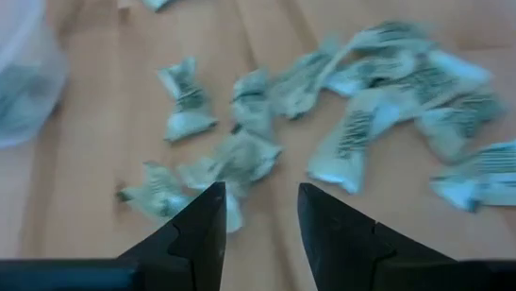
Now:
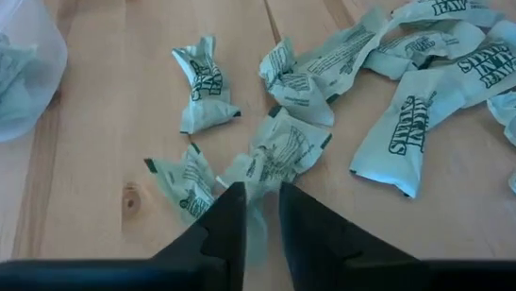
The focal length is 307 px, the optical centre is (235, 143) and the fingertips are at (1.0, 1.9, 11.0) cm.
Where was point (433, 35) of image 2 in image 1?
[379, 60]
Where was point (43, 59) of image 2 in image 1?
[45, 75]
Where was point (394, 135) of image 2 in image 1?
[341, 143]
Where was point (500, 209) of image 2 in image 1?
[424, 203]
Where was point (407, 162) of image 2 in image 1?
[350, 165]
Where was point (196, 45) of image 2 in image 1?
[180, 65]
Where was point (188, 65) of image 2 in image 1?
[172, 82]
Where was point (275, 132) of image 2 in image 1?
[234, 147]
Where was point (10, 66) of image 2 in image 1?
[16, 80]
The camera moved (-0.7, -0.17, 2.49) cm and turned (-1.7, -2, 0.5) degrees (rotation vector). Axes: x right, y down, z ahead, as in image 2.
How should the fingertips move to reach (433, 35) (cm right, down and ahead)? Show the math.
In image 1: (379, 60)
Lens distortion: small
Without the rotation = (379, 60) rotated by (1.7, 2, -0.5) degrees = (393, 47)
Parallax in x = 393 - 433 = -40 px
Pixels from centre = 393 - 235 = 158 px
Depth = (focal length · move right - pixels from centre · move ahead) / parallax = (307 · (-0.7) - 158 · 2.49) / (-40) = (-214.9 - 393.42) / (-40) = -608.32 / (-40) = 15.2 cm
Right of the camera = (x - centre x) · depth / focal length = (433 - 235) · 15.2 / 307 = 9.8 cm
Down from the camera = (y - centre y) · depth / focal length = (35 - 143) · 15.2 / 307 = -5.3 cm
Offset = (right, down, depth) - fingertips = (9.8, -5.3, 15.2) - (1.0, 1.9, 11.0) = (8.8, -7.2, 4.2) cm
Between the fingers? no
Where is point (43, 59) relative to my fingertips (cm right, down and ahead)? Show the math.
In image 1: (45, 75)
Lens distortion: small, but there's too little parallax to triangulate reliably
Depth ≈ 15.2 cm
Right of the camera = (x - centre x) · depth / focal length = (43 - 235) · 15.2 / 307 = -9.5 cm
Down from the camera = (y - centre y) · depth / focal length = (59 - 143) · 15.2 / 307 = -4.2 cm
Offset = (right, down, depth) - fingertips = (-9.5, -4.2, 15.2) - (1.0, 1.9, 11.0) = (-10.5, -6.1, 4.2) cm
Between the fingers? no
